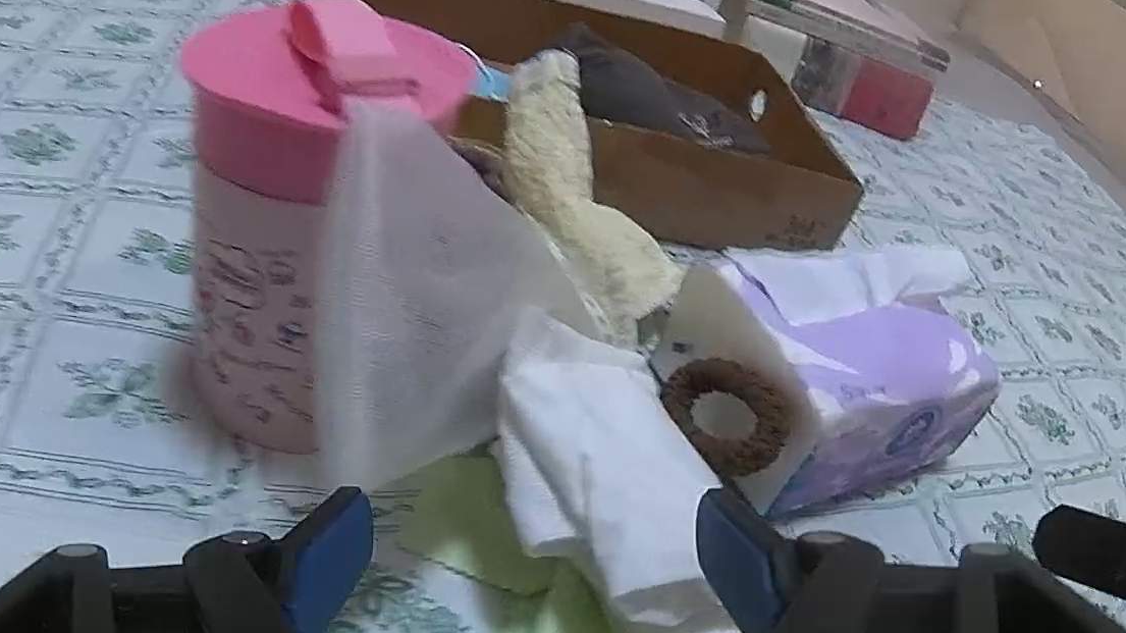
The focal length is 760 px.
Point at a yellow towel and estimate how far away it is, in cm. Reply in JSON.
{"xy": [589, 213], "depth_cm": 31.6}
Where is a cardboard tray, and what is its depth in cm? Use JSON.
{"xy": [721, 182], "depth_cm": 41.1}
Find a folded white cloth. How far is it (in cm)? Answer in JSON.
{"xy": [609, 478], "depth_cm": 20.9}
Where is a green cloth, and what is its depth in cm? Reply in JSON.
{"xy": [477, 519], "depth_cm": 25.4}
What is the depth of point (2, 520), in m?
0.20
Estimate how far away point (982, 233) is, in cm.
58.3
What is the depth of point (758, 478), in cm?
28.1
